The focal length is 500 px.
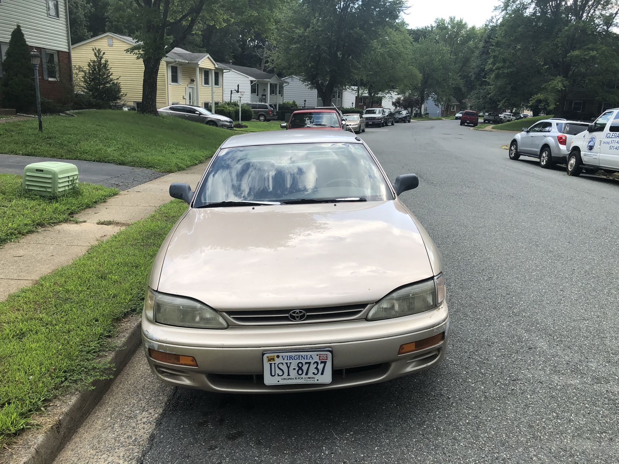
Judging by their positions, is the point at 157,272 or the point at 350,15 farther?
the point at 350,15

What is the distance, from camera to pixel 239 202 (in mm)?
3797

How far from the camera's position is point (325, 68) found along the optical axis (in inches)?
1465

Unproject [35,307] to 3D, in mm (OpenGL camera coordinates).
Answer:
(-2157, -593, -3936)

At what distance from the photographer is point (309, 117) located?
15125mm

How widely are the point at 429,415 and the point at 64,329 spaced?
8.35 feet

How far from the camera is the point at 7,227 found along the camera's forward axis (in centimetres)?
605

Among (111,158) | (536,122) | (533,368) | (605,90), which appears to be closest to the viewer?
(533,368)

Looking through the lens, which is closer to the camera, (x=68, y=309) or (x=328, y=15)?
(x=68, y=309)

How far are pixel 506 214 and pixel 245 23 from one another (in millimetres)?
17495

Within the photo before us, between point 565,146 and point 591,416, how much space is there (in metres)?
13.8

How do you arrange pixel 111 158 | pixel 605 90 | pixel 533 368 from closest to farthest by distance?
pixel 533 368
pixel 111 158
pixel 605 90

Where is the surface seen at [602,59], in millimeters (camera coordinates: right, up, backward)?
(24007, 14161, -40906)

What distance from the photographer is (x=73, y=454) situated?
8.66 ft

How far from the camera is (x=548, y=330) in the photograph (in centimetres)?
397

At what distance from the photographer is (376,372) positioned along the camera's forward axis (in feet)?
8.92

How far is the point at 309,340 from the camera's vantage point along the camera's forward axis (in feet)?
8.30

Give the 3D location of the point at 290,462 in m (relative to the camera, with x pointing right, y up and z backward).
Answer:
(-0.09, -1.15, -2.49)

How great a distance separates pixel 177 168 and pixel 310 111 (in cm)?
490

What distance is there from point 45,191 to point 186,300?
6008mm

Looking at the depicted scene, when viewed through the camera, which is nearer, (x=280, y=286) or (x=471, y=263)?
(x=280, y=286)

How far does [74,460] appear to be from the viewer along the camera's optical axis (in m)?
2.59

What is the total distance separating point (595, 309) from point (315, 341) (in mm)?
3092
